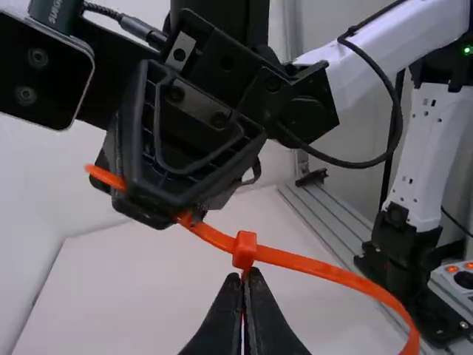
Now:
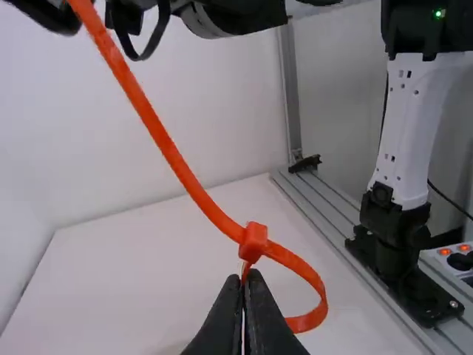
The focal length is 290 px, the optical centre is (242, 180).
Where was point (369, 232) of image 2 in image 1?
[377, 249]
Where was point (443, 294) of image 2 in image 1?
[454, 315]
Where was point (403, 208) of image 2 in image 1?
[418, 230]
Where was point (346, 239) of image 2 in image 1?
[355, 256]
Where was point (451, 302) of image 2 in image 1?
[462, 323]
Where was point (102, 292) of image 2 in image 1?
[114, 303]
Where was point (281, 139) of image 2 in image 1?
[289, 152]
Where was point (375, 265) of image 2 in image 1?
[385, 282]
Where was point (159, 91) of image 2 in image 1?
hidden
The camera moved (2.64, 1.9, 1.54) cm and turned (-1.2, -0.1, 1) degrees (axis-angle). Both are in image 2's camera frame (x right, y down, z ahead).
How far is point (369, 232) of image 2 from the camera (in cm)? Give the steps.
Same point in image 1: (377, 249)
Lens distortion: small
Corrected for the turn = (377, 249) rotated by (1.2, 0.1, -1) degrees = (378, 240)
Shift in x = 378 - 369 = 9 px, too small to triangulate
Estimated depth: about 57.0 cm
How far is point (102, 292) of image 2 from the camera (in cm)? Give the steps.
Same point in image 1: (114, 303)
Lens distortion: small
Corrected for the turn = (114, 303) rotated by (1.2, 0.1, -1) degrees = (118, 298)
Shift in x = 118 - 102 = 16 px
Pixels from centre = 118 - 242 = -124 px
Depth = (focal length * move right - pixels from centre * move ahead) / shift = (290 * 2.64 - (-124) * 1.54) / 16 = (765.6 - (-190.96)) / 16 = 956.56 / 16 = 59.8 cm
